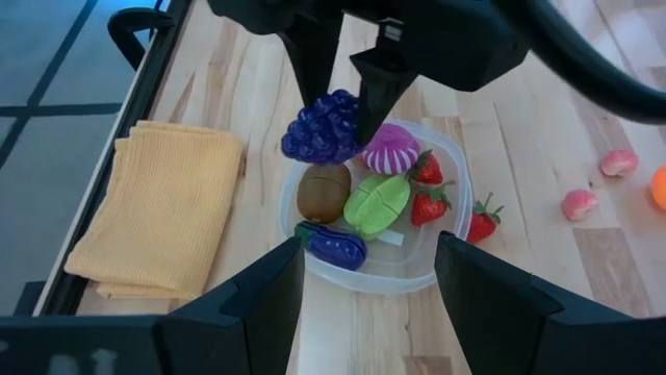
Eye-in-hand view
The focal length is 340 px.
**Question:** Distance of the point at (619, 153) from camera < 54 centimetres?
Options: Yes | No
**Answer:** Yes

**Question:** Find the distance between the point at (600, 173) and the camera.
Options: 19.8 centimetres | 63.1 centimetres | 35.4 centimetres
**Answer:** 35.4 centimetres

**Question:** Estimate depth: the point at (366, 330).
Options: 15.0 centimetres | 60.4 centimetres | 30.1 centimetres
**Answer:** 30.1 centimetres

